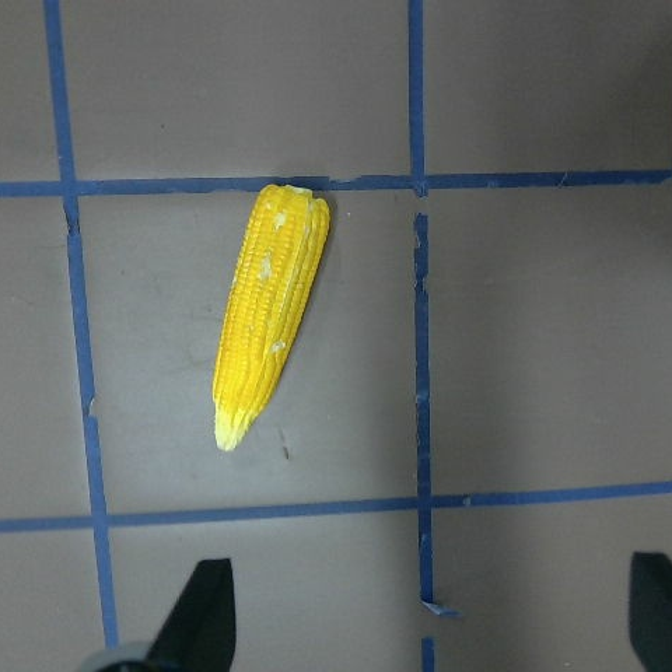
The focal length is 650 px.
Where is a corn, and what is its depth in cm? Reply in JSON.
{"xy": [286, 231], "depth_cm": 39.9}
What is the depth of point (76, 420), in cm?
44.7
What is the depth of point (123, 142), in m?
0.419
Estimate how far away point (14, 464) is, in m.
0.449
